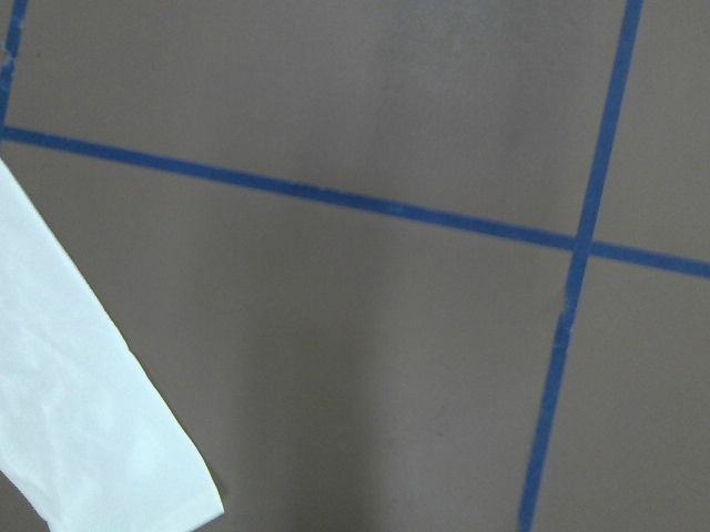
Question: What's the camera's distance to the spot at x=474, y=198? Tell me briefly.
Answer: The spot at x=474, y=198 appears at a camera distance of 332 millimeters.

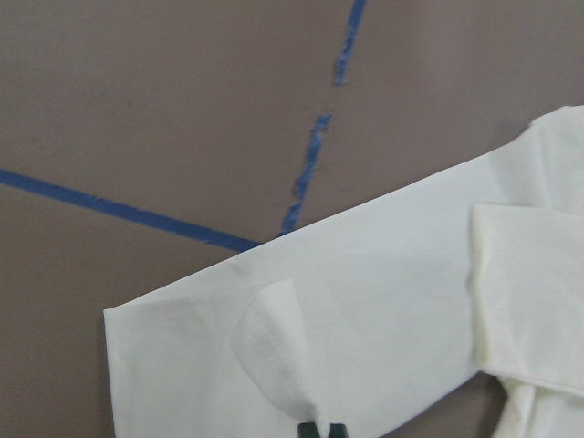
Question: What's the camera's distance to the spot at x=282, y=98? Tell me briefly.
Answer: The spot at x=282, y=98 appears at a camera distance of 331 millimeters.

